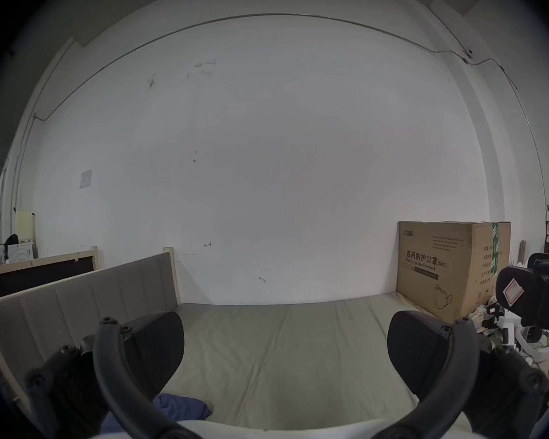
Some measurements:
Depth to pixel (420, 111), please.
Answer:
The camera is 1.046 meters from pixel (420, 111).
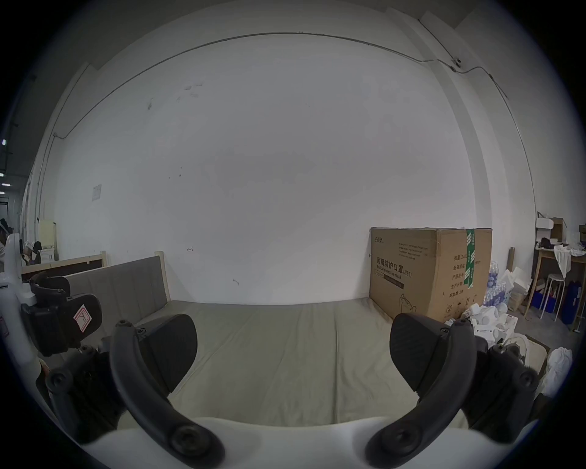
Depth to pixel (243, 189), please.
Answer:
The camera is 1.072 meters from pixel (243, 189).
